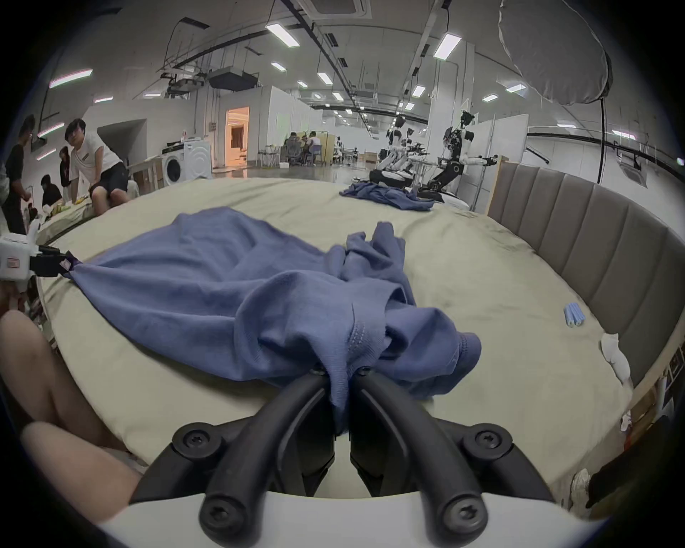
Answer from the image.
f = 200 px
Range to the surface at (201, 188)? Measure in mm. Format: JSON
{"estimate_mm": 750}

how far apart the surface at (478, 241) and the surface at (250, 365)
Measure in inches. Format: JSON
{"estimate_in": 24.8}

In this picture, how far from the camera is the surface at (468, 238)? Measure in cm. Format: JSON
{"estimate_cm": 50.9}

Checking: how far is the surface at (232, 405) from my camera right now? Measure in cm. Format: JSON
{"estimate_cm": 11.4}

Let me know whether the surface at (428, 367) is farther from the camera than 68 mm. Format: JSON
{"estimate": true}

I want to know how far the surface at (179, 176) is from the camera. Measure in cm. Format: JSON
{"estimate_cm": 204.6}

